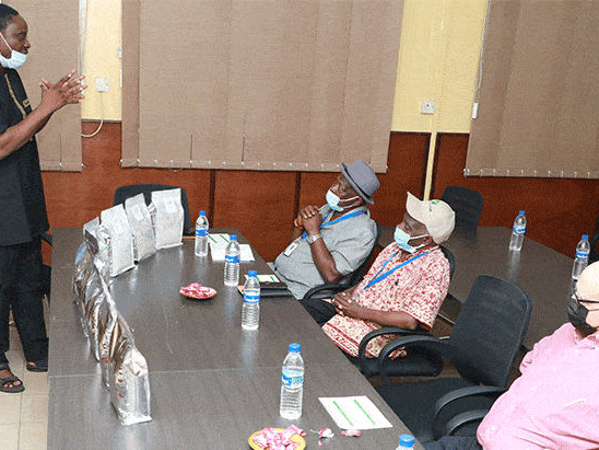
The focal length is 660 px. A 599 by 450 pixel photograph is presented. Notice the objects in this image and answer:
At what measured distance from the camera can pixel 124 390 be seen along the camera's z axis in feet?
6.01

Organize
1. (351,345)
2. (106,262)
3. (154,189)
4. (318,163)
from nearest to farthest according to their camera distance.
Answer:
(106,262) < (351,345) < (154,189) < (318,163)

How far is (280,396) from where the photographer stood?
2.05 metres

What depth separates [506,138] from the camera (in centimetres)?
556

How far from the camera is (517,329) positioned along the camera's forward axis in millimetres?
2523

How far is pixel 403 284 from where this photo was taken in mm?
3147

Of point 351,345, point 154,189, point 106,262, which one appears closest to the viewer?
point 106,262

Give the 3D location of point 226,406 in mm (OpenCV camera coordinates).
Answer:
(-219, 545, 1984)

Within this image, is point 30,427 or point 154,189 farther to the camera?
point 154,189

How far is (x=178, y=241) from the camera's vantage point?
3700 mm

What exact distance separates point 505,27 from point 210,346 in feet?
13.3

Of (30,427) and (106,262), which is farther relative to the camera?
(30,427)

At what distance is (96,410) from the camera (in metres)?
1.91

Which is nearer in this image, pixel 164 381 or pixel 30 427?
pixel 164 381

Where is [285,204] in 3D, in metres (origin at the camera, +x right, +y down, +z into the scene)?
(-0.11, -0.17, 5.32)

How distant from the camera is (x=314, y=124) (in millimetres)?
5132

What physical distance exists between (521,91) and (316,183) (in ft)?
6.08

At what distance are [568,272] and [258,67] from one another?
2578mm

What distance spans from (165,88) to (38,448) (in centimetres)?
266

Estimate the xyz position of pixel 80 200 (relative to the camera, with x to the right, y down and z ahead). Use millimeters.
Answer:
(-1627, -178, 4883)

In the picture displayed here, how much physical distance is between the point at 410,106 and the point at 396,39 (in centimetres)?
57

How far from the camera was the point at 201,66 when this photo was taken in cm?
480

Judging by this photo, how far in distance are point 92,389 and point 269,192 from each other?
3344 millimetres
